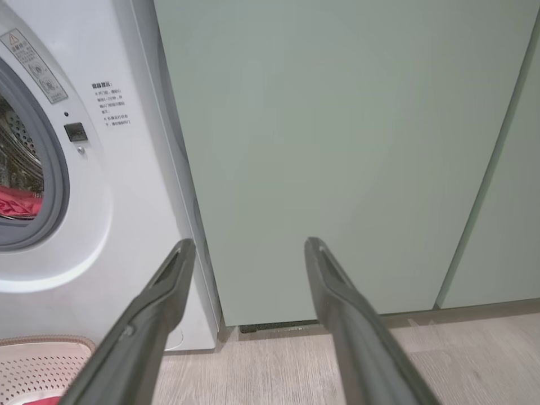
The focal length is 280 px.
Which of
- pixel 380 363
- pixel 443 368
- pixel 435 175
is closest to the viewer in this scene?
pixel 380 363

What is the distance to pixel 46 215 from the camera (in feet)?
1.313

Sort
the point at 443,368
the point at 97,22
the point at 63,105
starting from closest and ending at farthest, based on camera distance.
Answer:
the point at 97,22 → the point at 63,105 → the point at 443,368

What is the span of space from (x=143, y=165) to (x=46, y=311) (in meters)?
0.393

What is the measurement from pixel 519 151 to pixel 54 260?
752 mm

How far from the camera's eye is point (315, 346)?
1.976 ft

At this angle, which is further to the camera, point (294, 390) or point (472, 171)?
point (294, 390)

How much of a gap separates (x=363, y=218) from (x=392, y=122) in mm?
146

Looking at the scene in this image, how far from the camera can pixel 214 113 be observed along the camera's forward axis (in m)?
0.347

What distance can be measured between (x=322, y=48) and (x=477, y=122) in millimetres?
235

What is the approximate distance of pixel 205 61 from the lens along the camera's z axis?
12.58 inches

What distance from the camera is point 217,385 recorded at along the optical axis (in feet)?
1.737

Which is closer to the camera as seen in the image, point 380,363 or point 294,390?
point 380,363

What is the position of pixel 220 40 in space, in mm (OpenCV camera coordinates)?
(-54, -178, 312)

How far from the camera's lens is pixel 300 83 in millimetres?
341

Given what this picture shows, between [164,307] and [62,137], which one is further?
[62,137]

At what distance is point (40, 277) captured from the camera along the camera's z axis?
0.456m

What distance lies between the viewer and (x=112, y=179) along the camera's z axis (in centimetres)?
36.1

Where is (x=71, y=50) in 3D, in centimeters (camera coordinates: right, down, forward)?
(-21.4, -16.5, 28.8)

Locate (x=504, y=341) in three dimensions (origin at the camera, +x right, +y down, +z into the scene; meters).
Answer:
(0.513, 0.301, 0.592)

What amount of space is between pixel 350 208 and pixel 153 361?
1.313ft

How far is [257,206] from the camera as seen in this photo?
16.36 inches

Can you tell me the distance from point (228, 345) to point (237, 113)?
1.697 ft
